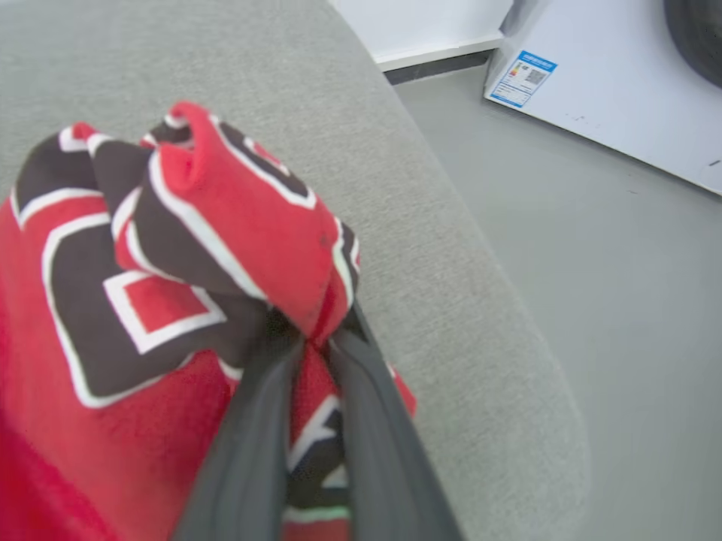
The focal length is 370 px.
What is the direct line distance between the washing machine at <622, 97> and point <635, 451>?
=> roughly 57.1cm
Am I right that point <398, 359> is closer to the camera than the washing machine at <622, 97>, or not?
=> yes
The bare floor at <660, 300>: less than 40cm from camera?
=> no
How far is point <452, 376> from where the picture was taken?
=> roughly 19.5cm
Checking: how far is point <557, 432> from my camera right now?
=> roughly 19.6cm
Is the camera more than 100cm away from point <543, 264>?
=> no
